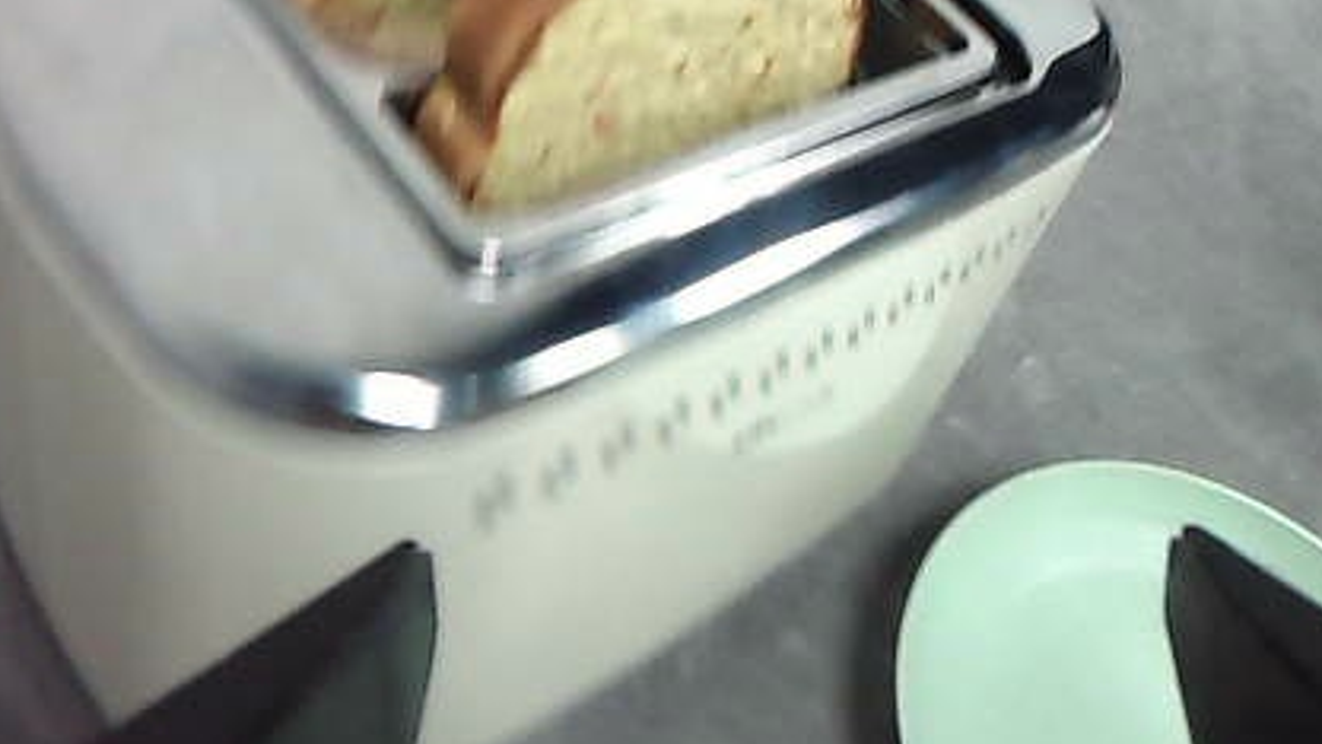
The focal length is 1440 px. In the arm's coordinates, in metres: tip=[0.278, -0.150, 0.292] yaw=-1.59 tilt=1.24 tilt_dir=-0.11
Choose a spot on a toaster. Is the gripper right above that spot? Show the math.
Toaster: pixel (373, 386)
Spot straight below the gripper: below the picture
Error right in the picture ≈ -0.052 m
Error up in the picture ≈ 0.086 m
Picture right, in the arm's axes = (cos(yaw), sin(yaw)) = (cos(-1.59), sin(-1.59)) = (-0.019, -1.000)
Picture up, in the arm's axes = (-sin(yaw), cos(yaw)) = (1.000, -0.019)
Move = error right × picture right + error up × picture up = -0.052 × (-0.019, -1.000) + 0.086 × (1.000, -0.019) = (0.087, 0.050) m
New position = tip + move = (0.278, -0.150) + (0.087, 0.050) = (0.365, -0.100) m
Length of the move = √(0.087² + 0.050²) = 0.100 m
Lined up (within 0.02 m)? 0.100 ≥ 0.02, so no
